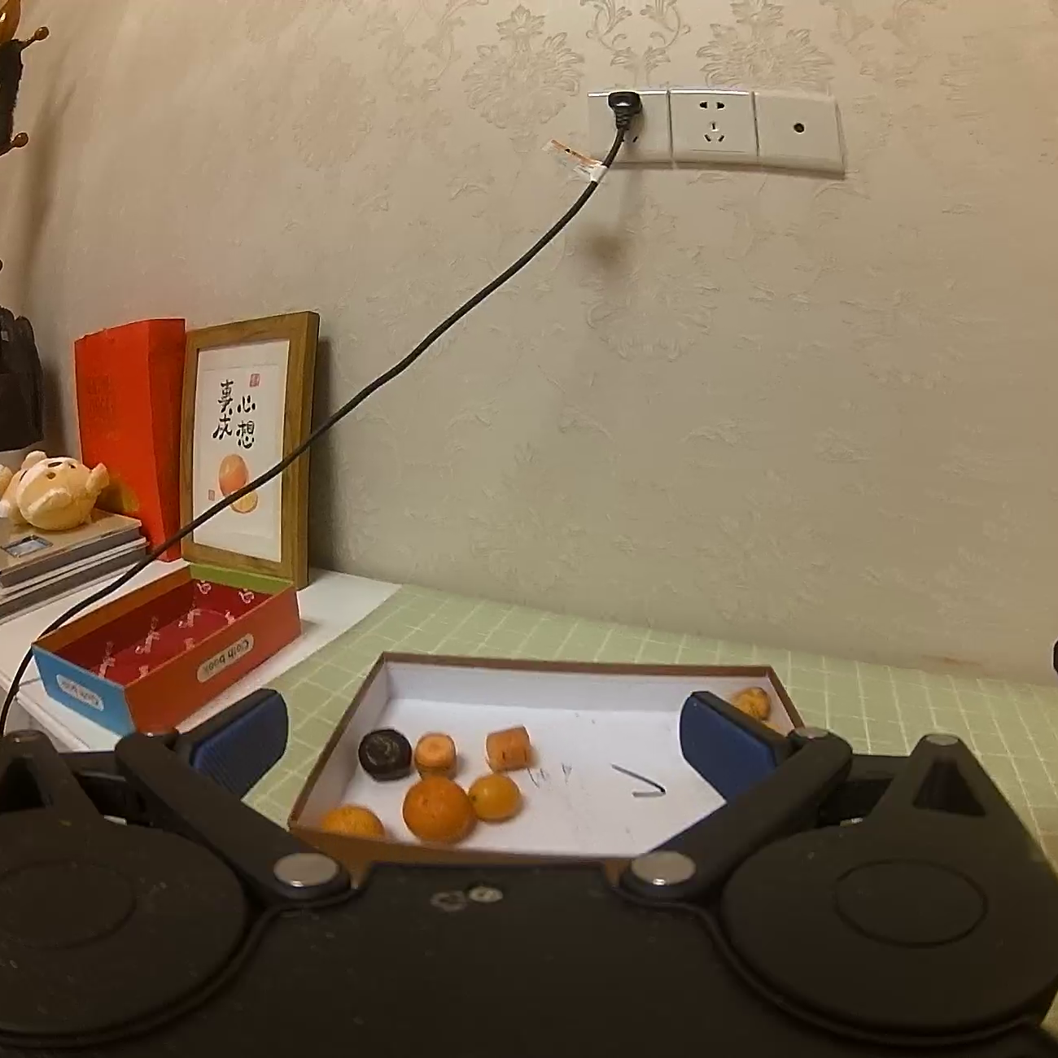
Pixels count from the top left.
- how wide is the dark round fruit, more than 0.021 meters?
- Yes.
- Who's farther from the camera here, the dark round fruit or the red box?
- The red box.
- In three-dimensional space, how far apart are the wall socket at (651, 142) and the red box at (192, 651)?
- 0.650 meters.
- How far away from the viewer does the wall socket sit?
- 0.495 meters.
